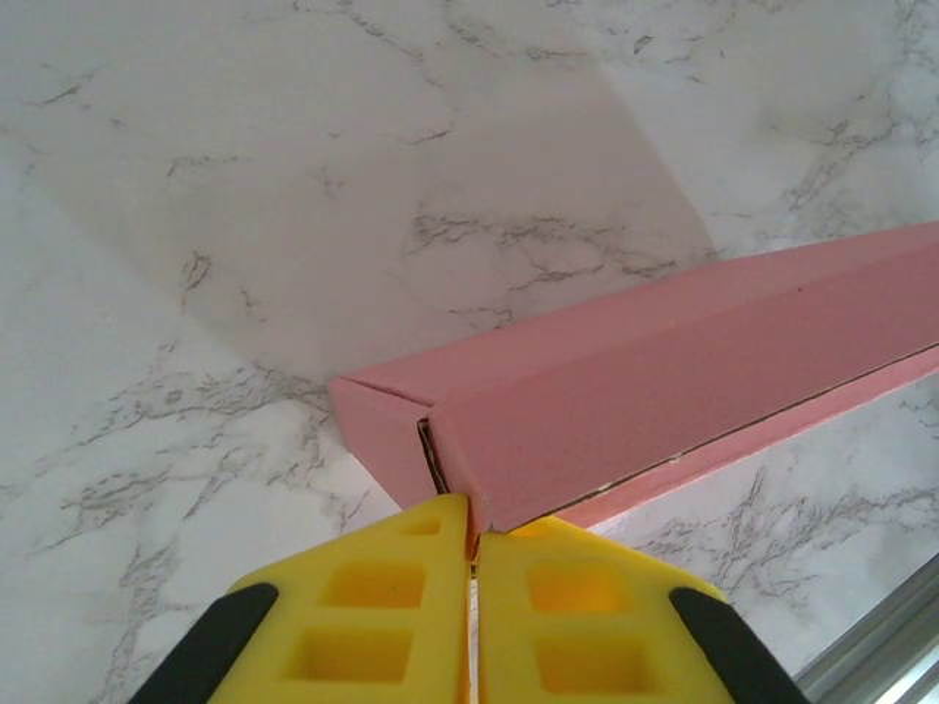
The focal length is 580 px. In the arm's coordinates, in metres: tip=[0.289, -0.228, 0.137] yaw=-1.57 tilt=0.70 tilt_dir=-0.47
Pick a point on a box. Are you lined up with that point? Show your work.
Box: at (662, 367)
Spot straight below the gripper: (364, 465)
Offset right in the picture ≈ 0.037 m
Offset up in the picture ≈ 0.028 m
Picture right, in the arm's axes = (cos(yaw), sin(yaw)) = (cos(-1.57), sin(-1.57)) = (0.001, -1.000)
Picture up, in the arm's axes = (-sin(yaw), cos(yaw)) = (1.000, 0.001)
Move = offset right · picture right + offset up · picture up = 0.037 · (0.001, -1.000) + 0.028 · (1.000, 0.001) = (0.028, -0.037) m
Goal = tip + move = (0.289, -0.228) + (0.028, -0.037) = (0.317, -0.265) m
Distance to move = √(0.028² + (-0.037)²) = 0.046 m
Lined up (within 0.02 m)? 0.046 ≥ 0.02, so no
